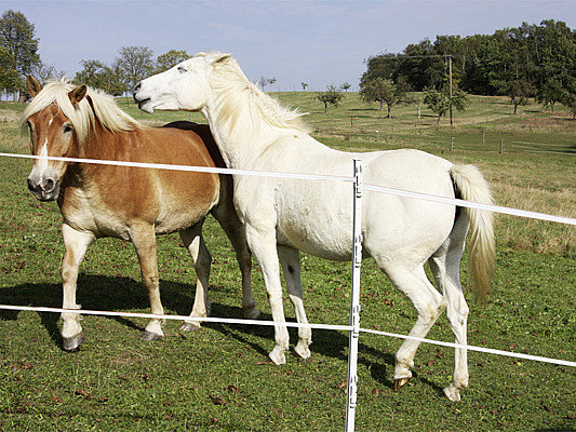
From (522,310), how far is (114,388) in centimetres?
658

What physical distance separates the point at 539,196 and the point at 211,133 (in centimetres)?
1736

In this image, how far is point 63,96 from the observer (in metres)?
4.82

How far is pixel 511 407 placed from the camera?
468 cm

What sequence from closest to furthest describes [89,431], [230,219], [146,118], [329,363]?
1. [89,431]
2. [329,363]
3. [230,219]
4. [146,118]

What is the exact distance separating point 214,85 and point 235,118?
0.43m

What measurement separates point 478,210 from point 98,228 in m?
3.66

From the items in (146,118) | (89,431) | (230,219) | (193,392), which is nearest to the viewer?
(89,431)

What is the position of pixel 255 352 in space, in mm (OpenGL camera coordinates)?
(-342, -1444, -5594)

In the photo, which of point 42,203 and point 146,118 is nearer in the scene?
point 42,203

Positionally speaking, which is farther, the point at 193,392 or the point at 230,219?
the point at 230,219

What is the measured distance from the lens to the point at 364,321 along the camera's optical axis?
23.7 ft

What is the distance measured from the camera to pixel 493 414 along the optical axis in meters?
4.50

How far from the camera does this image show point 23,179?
14.8 m

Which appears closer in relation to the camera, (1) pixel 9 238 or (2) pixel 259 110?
(2) pixel 259 110

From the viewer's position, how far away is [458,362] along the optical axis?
4.77 metres

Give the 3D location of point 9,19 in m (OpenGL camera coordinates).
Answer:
(-34.23, 24.10, -65.62)

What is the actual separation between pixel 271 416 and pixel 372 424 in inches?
31.2

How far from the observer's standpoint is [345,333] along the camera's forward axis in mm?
6811

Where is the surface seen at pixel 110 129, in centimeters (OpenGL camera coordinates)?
(-184, 90, -553)

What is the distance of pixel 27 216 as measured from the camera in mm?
11132

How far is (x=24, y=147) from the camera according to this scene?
1988 cm

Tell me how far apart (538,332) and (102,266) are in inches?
268
